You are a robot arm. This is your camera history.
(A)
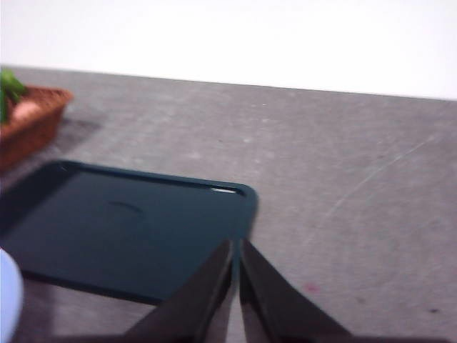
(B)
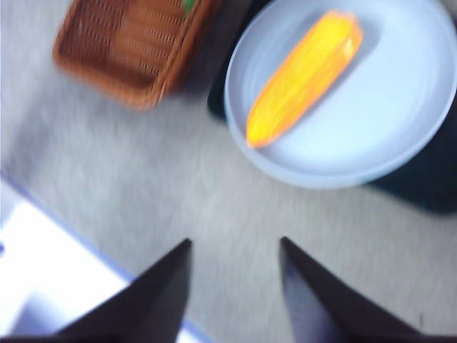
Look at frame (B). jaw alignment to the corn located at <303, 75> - right: 6 cm, then up: 5 cm
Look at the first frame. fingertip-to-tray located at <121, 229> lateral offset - left: 11 cm
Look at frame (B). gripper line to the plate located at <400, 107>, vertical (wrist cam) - up: 2 cm
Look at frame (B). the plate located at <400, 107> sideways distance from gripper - right: 14 cm
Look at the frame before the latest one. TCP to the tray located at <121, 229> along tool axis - 16 cm
